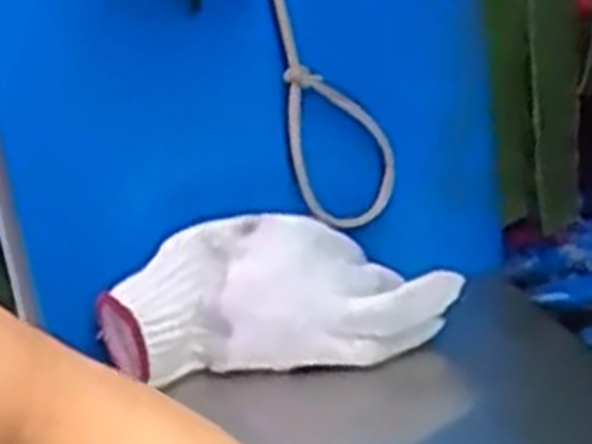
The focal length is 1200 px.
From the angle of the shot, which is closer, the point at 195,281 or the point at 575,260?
the point at 195,281

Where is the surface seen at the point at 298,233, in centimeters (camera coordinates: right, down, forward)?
(0.1, 0.6, 66.1)

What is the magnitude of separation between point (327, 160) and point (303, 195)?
0.080 feet

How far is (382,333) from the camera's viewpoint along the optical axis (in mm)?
642

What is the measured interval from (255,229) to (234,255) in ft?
0.060

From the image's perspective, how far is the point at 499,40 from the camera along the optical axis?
0.726m

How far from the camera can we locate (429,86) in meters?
0.737

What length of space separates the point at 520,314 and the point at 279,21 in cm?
21.5

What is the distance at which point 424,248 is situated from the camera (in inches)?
29.57

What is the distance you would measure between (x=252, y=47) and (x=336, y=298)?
144mm

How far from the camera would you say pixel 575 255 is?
812 millimetres

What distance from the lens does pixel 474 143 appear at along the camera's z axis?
0.743 meters

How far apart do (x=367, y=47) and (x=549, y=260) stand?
19.5 cm

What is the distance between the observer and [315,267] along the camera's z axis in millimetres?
646

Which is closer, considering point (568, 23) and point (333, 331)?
point (333, 331)

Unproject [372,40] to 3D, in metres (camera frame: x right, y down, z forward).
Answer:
(0.047, -0.111, 0.738)

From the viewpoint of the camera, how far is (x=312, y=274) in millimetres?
643

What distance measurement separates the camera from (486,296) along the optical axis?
2.380ft

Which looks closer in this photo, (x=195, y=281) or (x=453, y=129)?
(x=195, y=281)

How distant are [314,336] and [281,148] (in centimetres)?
11.2

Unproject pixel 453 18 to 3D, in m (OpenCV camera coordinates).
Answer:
(0.093, -0.122, 0.724)
